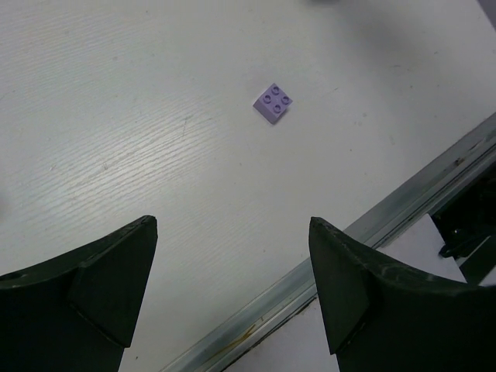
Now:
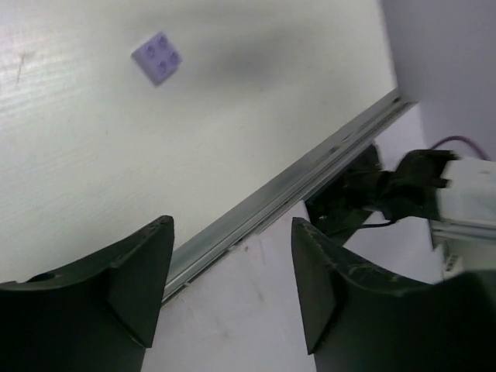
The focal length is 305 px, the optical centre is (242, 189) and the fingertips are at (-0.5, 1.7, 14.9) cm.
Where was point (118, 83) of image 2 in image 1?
[245, 127]
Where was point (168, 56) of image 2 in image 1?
[281, 99]
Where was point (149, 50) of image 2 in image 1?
[266, 98]
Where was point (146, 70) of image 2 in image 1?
[264, 114]
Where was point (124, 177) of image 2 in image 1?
[255, 198]
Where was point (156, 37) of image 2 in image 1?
[270, 88]
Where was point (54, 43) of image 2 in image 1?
[202, 107]
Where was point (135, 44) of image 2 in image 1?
[255, 97]
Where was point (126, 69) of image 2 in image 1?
[250, 116]
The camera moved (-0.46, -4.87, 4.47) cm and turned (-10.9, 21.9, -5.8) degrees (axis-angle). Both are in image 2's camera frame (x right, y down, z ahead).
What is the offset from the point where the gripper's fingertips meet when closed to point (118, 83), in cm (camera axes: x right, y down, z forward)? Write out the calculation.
Match in image 1: (245, 127)
Lens distortion: small
With the camera's turn undone = (245, 127) rotated by (10.9, -21.9, 5.8) degrees = (130, 50)
Parallax in y = 50 - 83 = -33 px
Pixels from centre = 50 - 189 = -139 px
Depth = (focal length * move down - pixels from centre * move ahead) / parallax = (305 * (-4.87) - (-139) * 4.47) / (-33) = (-1485.35 - (-621.33)) / (-33) = -864.02 / (-33) = 26.2 cm
Right of the camera = (x - centre x) * depth / focal length = (118 - 242) * 26.2 / 305 = -10.7 cm
Down from the camera = (y - centre y) * depth / focal length = (83 - 189) * 26.2 / 305 = -9.1 cm
From the fingertips = (right, down, depth) - fingertips = (-10.7, -9.1, 26.2) - (-0.5, 1.7, 14.9) = (-10.2, -10.8, 11.3) cm
Between the fingers? no
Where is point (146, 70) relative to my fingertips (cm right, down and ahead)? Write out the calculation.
Match in image 1: (264, 114)
Lens distortion: small
With the camera's turn undone = (264, 114) rotated by (10.9, -21.9, 5.8) degrees = (153, 40)
Parallax in y = 40 - 70 = -30 px
Pixels from centre = 40 - 189 = -149 px
Depth = (focal length * move down - pixels from centre * move ahead) / parallax = (305 * (-4.87) - (-149) * 4.47) / (-30) = (-1485.35 - (-666.03)) / (-30) = -819.32 / (-30) = 27.3 cm
Right of the camera = (x - centre x) * depth / focal length = (146 - 242) * 27.3 / 305 = -8.6 cm
Down from the camera = (y - centre y) * depth / focal length = (70 - 189) * 27.3 / 305 = -10.7 cm
From the fingertips = (right, down, depth) - fingertips = (-8.6, -10.7, 27.3) - (-0.5, 1.7, 14.9) = (-8.1, -12.4, 12.4) cm
Between the fingers? no
